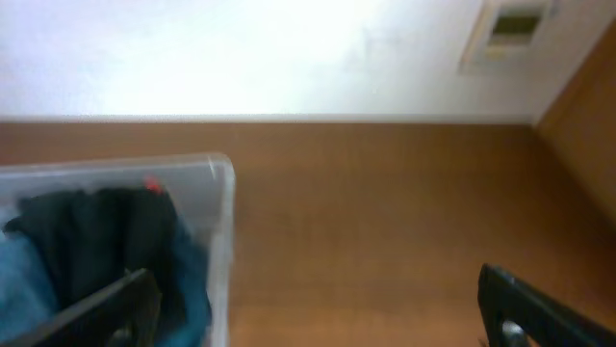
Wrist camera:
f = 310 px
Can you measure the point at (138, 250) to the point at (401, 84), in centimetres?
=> approx. 57.2 centimetres
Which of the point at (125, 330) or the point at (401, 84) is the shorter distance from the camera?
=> the point at (125, 330)
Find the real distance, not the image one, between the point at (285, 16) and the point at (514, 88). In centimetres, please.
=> approx. 51.6 centimetres
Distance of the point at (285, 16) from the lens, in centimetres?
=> approx. 55.1 centimetres
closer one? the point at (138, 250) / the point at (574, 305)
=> the point at (138, 250)
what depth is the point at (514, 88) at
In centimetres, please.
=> approx. 67.5 centimetres
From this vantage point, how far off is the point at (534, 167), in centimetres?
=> approx. 63.6 centimetres
